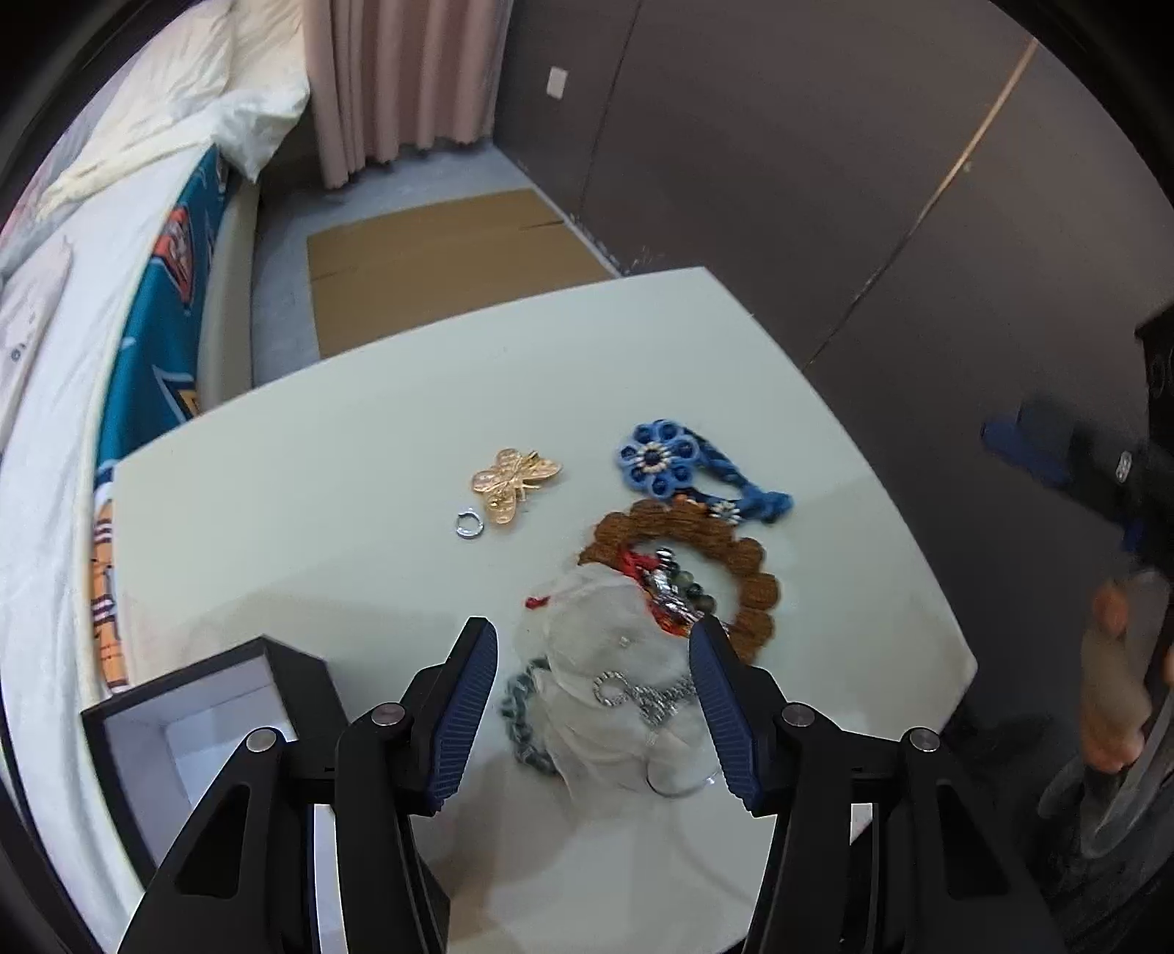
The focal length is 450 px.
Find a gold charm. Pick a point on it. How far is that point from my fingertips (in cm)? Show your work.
Where the fingertips would meet: pixel (589, 627), depth ≈ 13.1 cm
Gold charm: pixel (503, 485), depth ≈ 20.1 cm
Forward = object depth − fingertip depth = 20.1 − 13.1 = 7.0 cm
Right of the fingertips ≈ -3.9 cm
Down from the fingertips ≈ -4.6 cm
Total distance = √(forward² + right² + down²) = √(7.0² + (-3.9)² + (-4.6)²) = 9.2 cm
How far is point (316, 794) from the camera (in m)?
0.057
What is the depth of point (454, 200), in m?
1.023
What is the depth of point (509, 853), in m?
0.138
